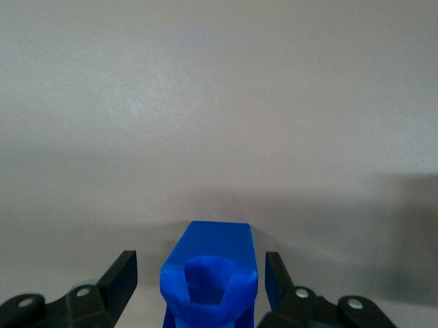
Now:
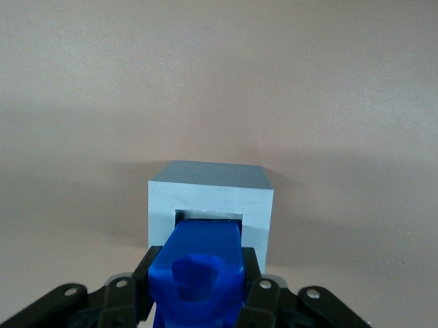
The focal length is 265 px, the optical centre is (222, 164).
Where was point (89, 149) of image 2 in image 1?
[350, 157]
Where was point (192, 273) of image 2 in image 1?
moved
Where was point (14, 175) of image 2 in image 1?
[237, 192]
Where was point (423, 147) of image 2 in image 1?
out of view
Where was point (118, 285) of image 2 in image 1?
on the gripper
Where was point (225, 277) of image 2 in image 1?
moved
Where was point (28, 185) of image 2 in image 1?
[254, 207]
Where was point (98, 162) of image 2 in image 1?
[361, 175]
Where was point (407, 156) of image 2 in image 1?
out of view
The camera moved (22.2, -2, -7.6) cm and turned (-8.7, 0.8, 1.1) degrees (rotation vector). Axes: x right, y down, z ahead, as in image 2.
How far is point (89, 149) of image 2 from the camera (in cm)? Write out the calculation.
Same point in image 1: (350, 157)
Lens distortion: small
With the camera's turn undone = (350, 157) rotated by (8.7, -0.8, -1.1) degrees = (347, 114)
Disparity in x = 347 - 89 = 258 px
Pixels from centre = 347 - 222 = 125 px
Depth = (focal length * move right - pixels from centre * move ahead) / disparity = (265 * 22.2 - 125 * (-7.6)) / 258 = (5883 - (-950)) / 258 = 6833 / 258 = 26.5 cm
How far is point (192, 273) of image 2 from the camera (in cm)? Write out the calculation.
Same point in image 1: it moved, so can't triangulate
Depth by eye: about 13.1 cm
